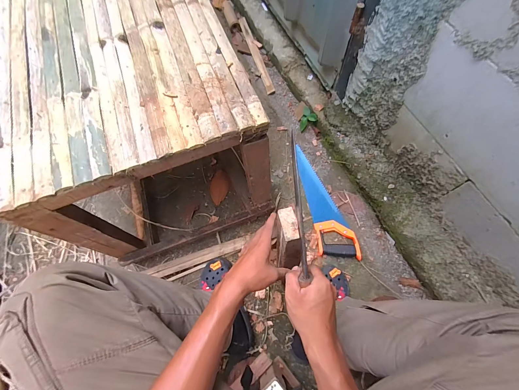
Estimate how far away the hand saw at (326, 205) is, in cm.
84.7
